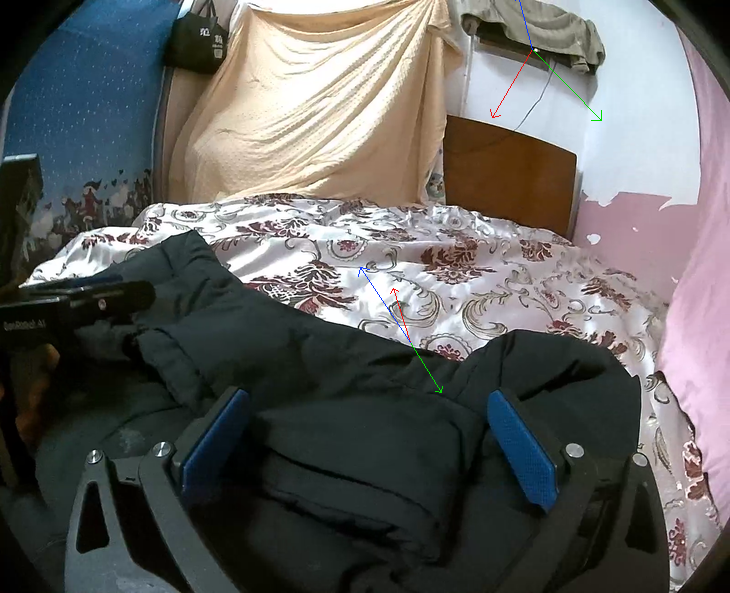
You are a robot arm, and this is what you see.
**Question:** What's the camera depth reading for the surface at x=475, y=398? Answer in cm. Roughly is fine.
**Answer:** 14

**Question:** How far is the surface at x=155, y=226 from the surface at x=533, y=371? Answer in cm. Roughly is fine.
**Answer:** 57

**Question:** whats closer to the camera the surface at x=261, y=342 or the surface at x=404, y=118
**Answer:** surface at x=261, y=342

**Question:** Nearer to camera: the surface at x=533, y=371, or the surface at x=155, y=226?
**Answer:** surface at x=533, y=371

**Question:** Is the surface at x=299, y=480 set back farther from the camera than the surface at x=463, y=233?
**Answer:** no

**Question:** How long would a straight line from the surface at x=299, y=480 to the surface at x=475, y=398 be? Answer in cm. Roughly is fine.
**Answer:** 10

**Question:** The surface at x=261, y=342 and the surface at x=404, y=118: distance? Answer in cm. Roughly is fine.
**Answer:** 125

